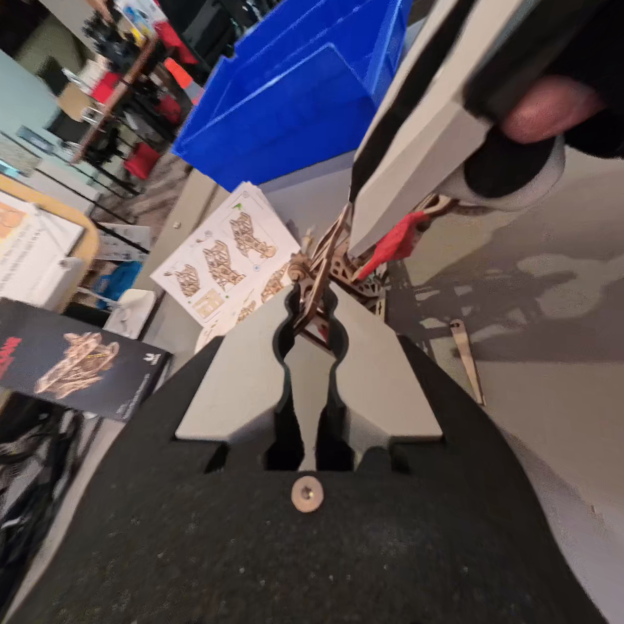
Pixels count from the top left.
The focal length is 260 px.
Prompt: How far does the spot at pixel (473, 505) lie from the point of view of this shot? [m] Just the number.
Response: 0.052

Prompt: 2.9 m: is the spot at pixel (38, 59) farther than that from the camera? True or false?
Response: true

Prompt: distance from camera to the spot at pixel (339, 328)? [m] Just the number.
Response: 0.101

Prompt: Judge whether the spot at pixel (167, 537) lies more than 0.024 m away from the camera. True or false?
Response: true

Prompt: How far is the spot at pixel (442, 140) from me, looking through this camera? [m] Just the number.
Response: 0.077

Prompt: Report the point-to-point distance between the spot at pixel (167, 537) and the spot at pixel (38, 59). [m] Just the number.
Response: 8.058

